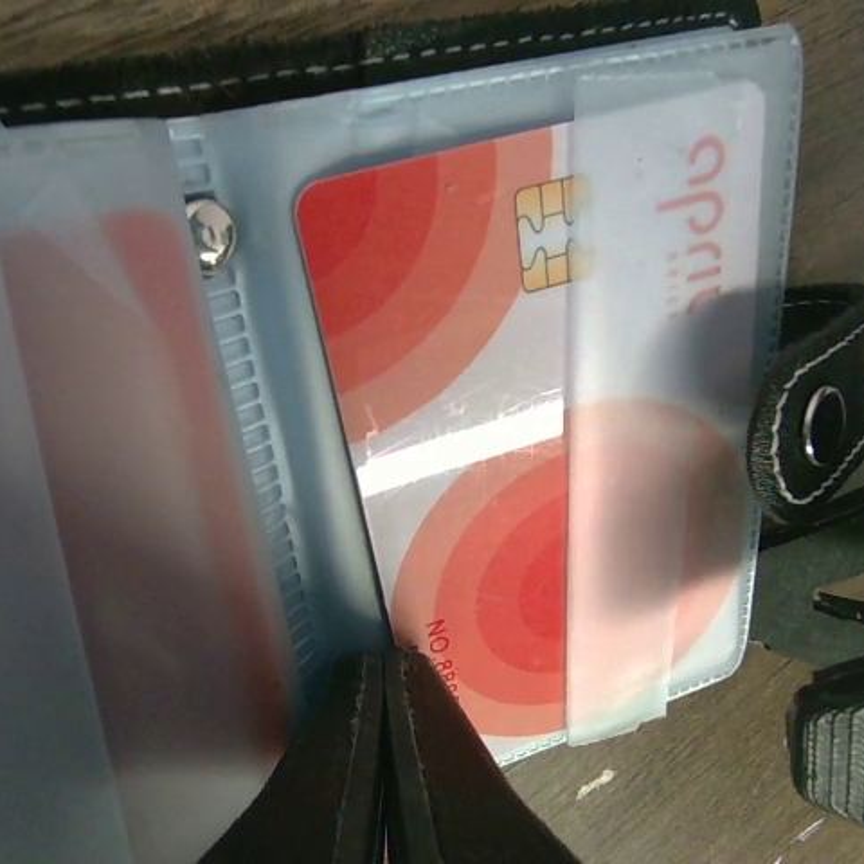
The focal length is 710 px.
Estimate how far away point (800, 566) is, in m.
0.11
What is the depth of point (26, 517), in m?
0.07
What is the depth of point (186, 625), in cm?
7.9
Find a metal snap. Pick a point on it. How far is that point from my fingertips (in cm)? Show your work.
Where the fingertips would meet: at (384, 695), depth ≈ 9.5 cm
Metal snap: at (827, 418), depth ≈ 9.1 cm
Forward = object depth − fingertip depth = 9.1 − 9.5 = -0.4 cm
Right of the fingertips ≈ 5.8 cm
Down from the fingertips ≈ -3.7 cm
Total distance = √(forward² + right² + down²) = √((-0.4)² + 5.8² + (-3.7)²) = 6.9 cm
